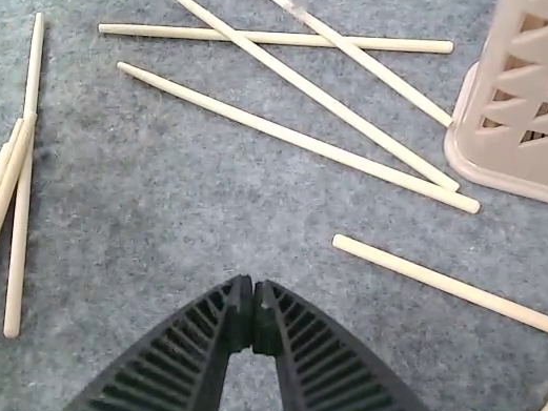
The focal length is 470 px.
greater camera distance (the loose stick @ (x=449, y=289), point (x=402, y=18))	point (x=402, y=18)
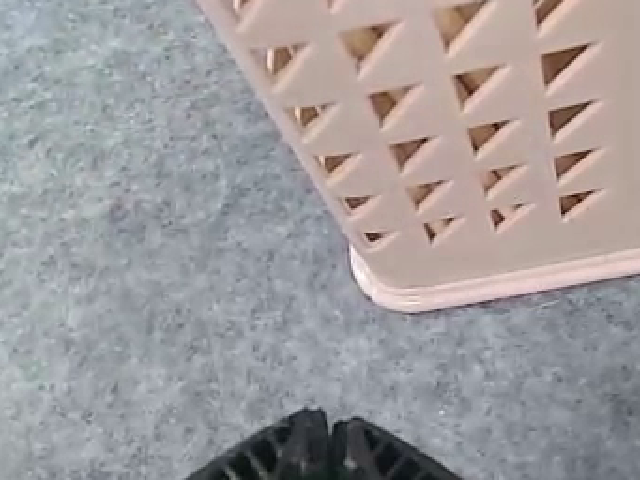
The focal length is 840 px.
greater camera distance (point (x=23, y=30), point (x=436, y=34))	point (x=23, y=30)
